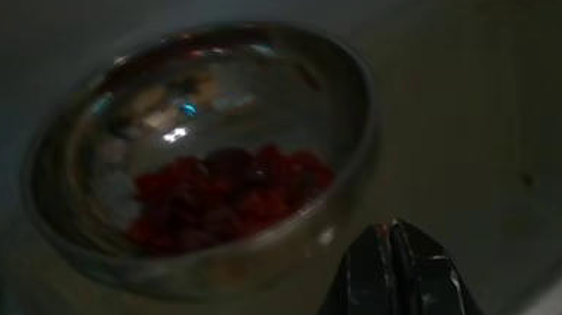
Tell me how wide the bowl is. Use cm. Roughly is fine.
16 cm
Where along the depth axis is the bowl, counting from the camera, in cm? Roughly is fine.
33 cm
